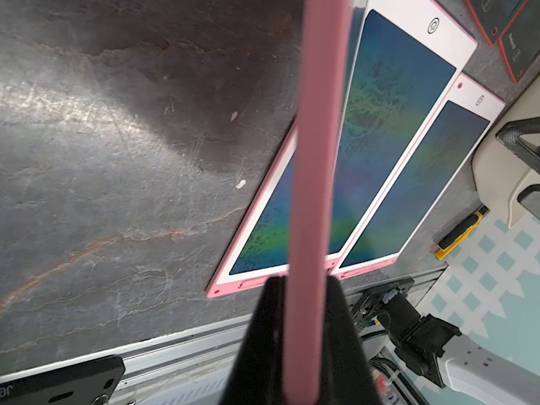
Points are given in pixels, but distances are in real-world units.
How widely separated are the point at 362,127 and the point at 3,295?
0.245 m

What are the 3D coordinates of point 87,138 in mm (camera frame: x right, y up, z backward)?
(-84, 29, -179)

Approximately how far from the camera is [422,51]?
0.280 m

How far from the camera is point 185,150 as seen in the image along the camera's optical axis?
0.700 feet

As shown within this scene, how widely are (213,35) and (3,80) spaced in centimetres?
8.9

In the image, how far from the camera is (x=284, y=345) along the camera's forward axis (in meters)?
0.073

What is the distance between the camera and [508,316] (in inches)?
33.69

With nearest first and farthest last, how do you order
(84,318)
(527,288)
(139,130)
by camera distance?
(139,130) < (84,318) < (527,288)

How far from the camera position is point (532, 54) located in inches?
15.57

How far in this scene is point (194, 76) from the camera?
0.189 m

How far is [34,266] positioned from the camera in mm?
204

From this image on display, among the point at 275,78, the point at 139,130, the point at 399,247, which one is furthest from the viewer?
the point at 399,247

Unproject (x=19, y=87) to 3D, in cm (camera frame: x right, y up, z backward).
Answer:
(-9.9, 4.4, -15.1)

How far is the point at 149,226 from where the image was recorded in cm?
23.1

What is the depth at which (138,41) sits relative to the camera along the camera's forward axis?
0.165 metres

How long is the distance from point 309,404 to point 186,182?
0.562 feet

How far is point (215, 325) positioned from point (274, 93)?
0.201m

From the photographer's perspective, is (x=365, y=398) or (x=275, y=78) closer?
(x=365, y=398)

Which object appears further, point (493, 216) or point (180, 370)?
point (493, 216)

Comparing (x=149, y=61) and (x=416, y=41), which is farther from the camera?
(x=416, y=41)

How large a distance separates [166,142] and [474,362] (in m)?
0.539

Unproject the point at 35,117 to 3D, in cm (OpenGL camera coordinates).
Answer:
(-9.8, 3.5, -16.1)
